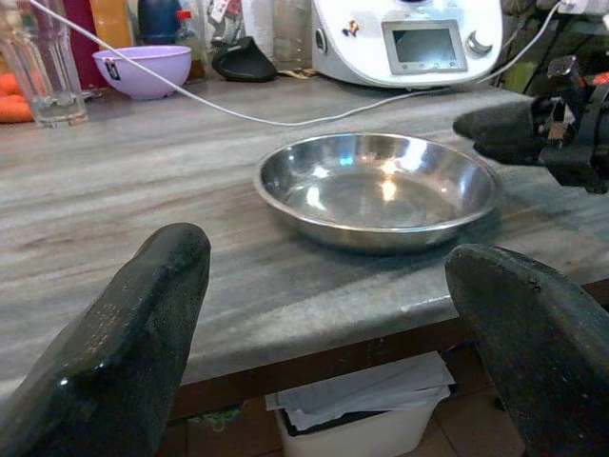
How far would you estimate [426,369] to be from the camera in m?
0.673

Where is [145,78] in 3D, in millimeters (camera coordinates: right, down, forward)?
(-219, -201, 517)

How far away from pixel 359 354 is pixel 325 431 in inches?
20.35

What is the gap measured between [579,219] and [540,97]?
0.260 ft

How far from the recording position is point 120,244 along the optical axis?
226mm

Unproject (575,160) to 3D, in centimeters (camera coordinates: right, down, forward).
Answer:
(14.1, -3.6, 20.3)

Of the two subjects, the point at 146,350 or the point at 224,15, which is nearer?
the point at 146,350

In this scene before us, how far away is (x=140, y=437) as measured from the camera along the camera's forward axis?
0.215 ft

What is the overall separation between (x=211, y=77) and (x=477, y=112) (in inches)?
19.86

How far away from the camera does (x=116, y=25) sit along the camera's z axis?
1.892 feet

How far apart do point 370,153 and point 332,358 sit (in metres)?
0.173

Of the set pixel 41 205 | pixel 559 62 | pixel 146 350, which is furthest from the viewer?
pixel 41 205

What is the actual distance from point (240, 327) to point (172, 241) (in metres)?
0.092

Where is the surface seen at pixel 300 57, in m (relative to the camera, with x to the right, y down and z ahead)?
(-0.014, -0.302, 0.685)

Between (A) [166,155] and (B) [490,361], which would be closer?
(B) [490,361]

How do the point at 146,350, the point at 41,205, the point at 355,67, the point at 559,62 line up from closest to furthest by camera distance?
the point at 146,350, the point at 559,62, the point at 41,205, the point at 355,67

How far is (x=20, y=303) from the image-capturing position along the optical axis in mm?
180

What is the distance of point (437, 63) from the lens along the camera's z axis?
528 mm

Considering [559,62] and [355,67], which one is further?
[355,67]

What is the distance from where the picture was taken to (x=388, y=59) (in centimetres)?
51.5

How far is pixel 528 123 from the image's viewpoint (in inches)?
8.66

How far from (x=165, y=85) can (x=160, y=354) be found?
1.757 ft

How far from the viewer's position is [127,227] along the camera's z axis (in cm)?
24.4
